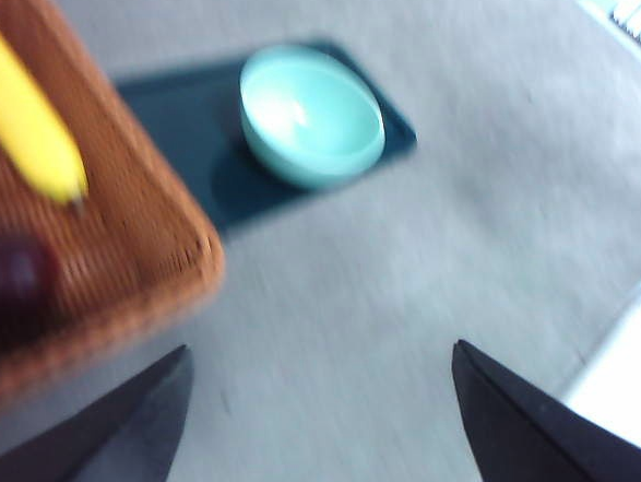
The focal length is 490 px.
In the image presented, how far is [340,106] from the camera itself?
0.445m

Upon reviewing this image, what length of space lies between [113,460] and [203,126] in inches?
14.30

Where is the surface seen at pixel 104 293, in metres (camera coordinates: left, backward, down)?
(0.135, -0.313, 0.033)

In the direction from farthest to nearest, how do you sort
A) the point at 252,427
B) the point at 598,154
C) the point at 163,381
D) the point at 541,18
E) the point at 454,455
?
the point at 541,18 > the point at 598,154 > the point at 454,455 > the point at 252,427 > the point at 163,381

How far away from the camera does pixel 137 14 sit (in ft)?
1.507

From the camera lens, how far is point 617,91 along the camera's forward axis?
0.752m

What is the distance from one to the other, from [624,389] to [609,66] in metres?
0.568

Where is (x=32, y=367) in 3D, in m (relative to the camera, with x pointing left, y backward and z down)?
(0.133, -0.231, 0.058)

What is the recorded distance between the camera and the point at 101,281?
1.036ft

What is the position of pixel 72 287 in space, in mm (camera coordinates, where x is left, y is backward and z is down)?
(152, -307, 29)

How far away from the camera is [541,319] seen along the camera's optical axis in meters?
0.454

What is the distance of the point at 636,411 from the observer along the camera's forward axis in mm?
439

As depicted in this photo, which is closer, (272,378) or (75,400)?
(75,400)

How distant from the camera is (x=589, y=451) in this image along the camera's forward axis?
75 millimetres

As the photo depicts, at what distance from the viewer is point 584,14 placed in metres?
0.859

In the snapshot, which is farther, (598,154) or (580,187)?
(598,154)

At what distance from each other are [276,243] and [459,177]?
22.7cm

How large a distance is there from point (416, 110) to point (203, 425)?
1.284 ft

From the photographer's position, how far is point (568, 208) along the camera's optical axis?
1.825 feet

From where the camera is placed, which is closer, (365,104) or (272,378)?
(272,378)

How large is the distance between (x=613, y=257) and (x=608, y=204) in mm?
80

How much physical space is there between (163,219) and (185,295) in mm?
61

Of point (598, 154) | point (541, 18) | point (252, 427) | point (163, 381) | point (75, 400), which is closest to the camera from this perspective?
point (163, 381)
